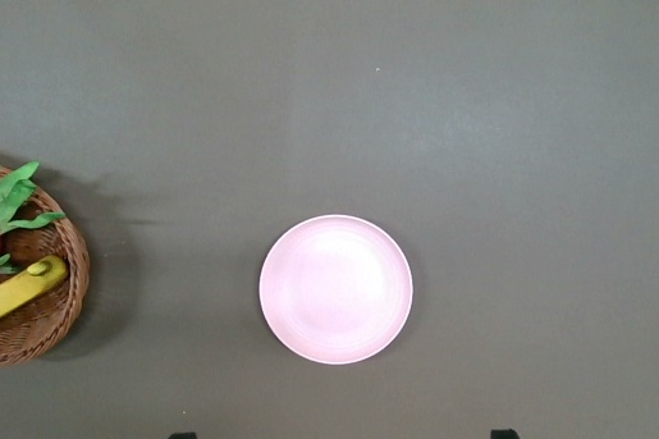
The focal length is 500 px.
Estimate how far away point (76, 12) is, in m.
0.599
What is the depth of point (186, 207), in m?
0.638
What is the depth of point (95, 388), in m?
0.671
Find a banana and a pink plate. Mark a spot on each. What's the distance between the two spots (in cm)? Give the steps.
Banana: pixel (15, 297), depth ≈ 58.7 cm
Pink plate: pixel (335, 289), depth ≈ 65.2 cm
Offset in the image plane ≈ 37.8 cm
Depth offset = 65.2 − 58.7 = 6.5 cm
Straight-line distance = √(offset in the image plane² + depth offset²) = √(37.8² + 6.5²) = 38.4 cm
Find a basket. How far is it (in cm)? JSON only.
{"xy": [44, 310], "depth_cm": 62.8}
